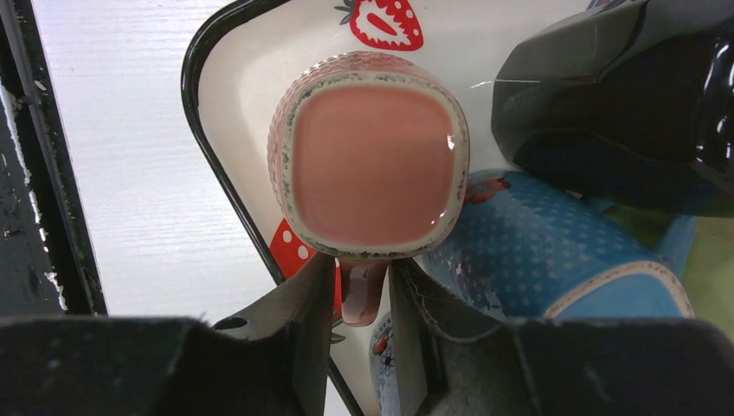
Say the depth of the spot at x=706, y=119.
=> 3.8in
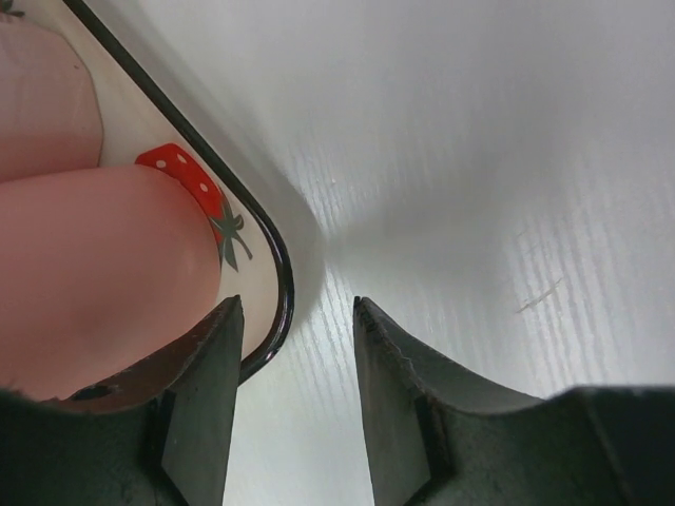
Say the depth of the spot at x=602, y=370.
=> 6.1in
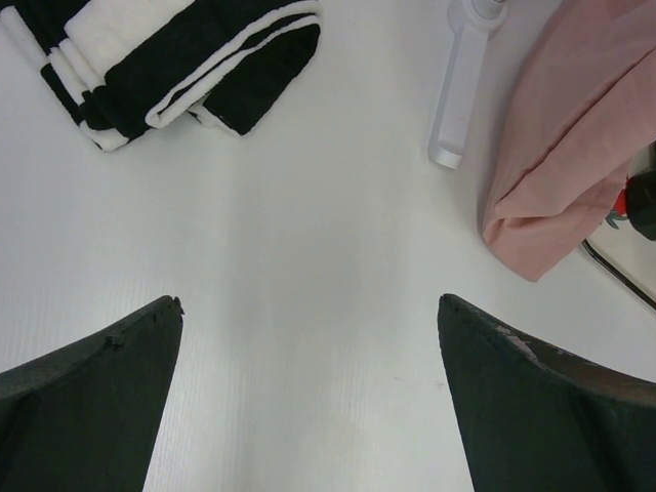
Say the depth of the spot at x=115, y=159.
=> 15.2in
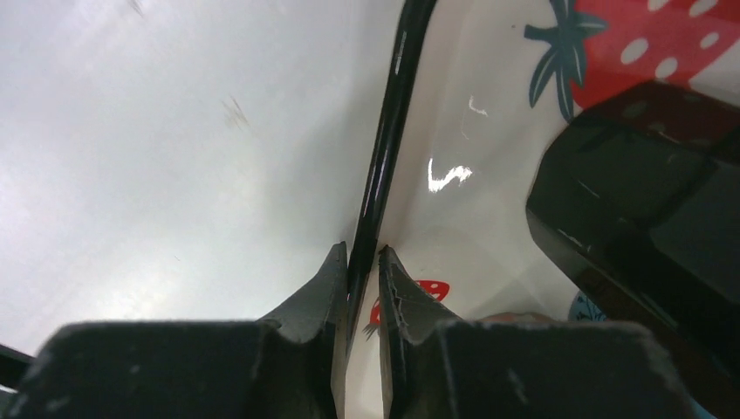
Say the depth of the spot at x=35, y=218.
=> 5.0in
